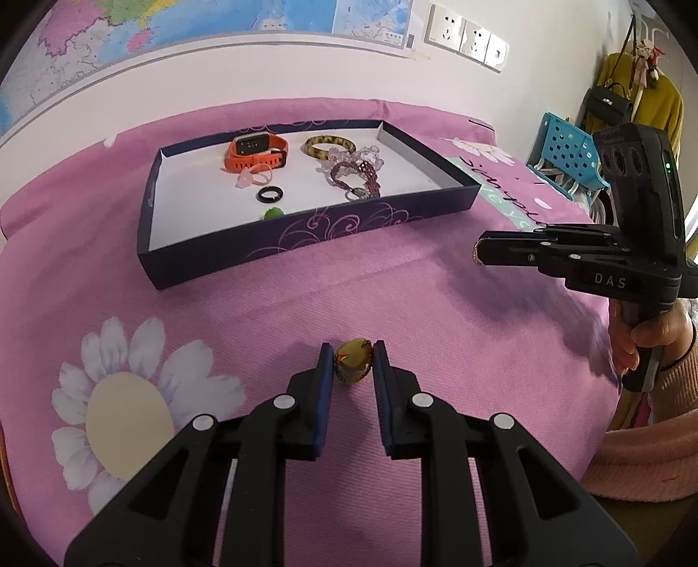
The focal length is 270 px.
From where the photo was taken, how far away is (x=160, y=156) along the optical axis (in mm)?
211

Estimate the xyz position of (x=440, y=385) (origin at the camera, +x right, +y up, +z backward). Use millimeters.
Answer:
(49, -57, -133)

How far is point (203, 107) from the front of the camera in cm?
27.7

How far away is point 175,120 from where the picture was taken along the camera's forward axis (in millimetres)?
257

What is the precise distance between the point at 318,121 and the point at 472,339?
30.0cm

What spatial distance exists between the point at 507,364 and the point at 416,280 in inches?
3.37

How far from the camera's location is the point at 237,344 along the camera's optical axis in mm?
131

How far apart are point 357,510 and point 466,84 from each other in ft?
2.219

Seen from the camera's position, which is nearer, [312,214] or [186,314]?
[186,314]

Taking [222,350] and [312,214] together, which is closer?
[222,350]

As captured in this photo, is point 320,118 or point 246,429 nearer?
point 246,429

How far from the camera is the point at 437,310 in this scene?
16.7 cm

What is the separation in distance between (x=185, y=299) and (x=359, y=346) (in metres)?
0.109

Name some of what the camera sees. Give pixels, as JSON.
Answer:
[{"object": "blue basket", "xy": [567, 157]}, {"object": "yellow-stone ring", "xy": [352, 360]}, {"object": "green bead", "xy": [273, 213]}, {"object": "bangle", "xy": [327, 145]}, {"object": "beaded bracelet", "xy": [356, 174]}, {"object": "orange watch", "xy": [256, 150]}]

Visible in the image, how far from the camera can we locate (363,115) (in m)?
0.384

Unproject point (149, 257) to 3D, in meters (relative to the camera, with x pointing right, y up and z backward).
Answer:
(-0.115, 0.014, -0.122)

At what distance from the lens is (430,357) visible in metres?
0.144

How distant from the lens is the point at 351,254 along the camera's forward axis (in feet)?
0.615
